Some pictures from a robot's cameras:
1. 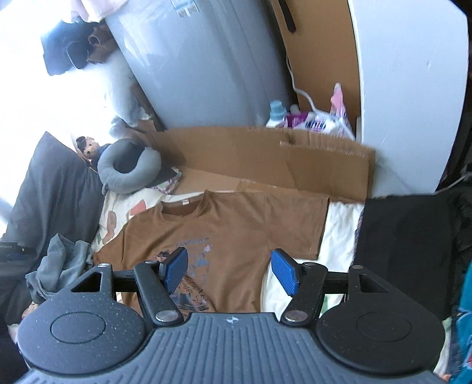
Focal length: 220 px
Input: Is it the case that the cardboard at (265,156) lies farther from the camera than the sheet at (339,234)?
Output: yes
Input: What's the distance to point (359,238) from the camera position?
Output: 16.1 inches
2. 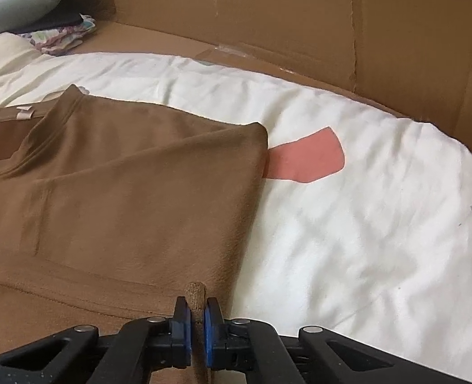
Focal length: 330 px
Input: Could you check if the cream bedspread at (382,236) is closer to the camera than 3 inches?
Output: no
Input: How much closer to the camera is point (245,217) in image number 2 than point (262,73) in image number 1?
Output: 14.7 inches
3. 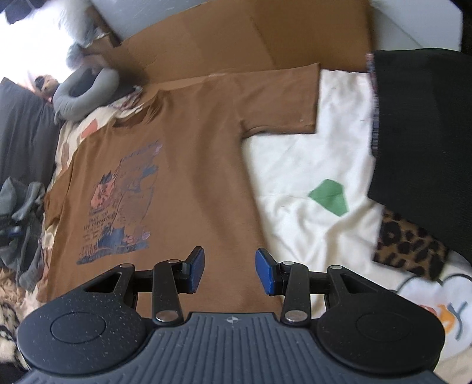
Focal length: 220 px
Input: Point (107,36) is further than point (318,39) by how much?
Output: 7.9 inches
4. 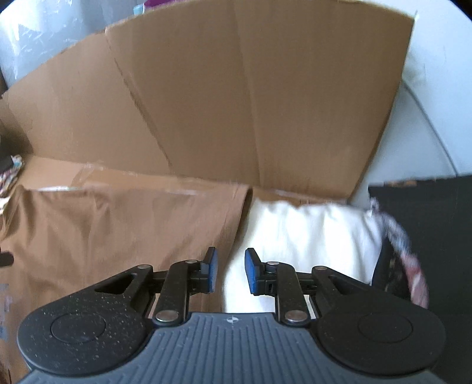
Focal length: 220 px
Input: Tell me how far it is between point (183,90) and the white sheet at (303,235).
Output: 6.9 inches
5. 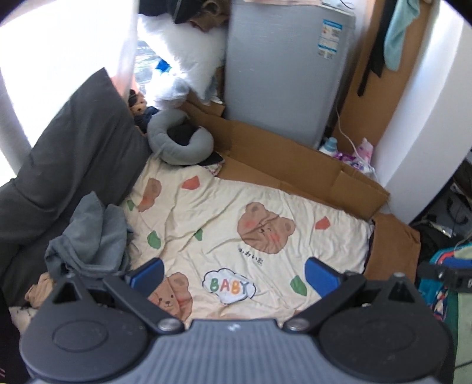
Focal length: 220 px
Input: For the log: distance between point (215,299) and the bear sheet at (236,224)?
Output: 11.3 inches
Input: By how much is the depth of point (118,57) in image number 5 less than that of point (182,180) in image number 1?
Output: 14.4 inches
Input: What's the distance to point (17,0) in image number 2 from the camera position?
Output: 17.1 inches
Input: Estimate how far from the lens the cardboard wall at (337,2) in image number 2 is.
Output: 10.9 inches
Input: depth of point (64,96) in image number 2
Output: 11.9 inches
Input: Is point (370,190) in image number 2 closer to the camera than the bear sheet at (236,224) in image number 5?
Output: yes
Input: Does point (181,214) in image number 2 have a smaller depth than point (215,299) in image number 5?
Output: yes
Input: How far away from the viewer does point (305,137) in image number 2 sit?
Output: 10.6 inches
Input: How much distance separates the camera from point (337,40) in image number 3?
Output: 12.1 inches
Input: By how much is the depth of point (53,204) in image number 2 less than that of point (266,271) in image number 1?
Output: 12.4 inches
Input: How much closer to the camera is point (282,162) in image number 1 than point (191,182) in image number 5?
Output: 8.6 inches
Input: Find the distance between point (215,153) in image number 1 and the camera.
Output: 31.3 inches
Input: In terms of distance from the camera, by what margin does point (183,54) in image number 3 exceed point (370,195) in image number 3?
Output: 12.8 inches
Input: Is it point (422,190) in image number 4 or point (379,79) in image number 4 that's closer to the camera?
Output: point (379,79) in image number 4
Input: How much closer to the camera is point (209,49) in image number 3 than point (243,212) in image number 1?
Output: 8.0 inches
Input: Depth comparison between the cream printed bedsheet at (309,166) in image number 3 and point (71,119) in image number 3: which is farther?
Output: point (71,119) in image number 3
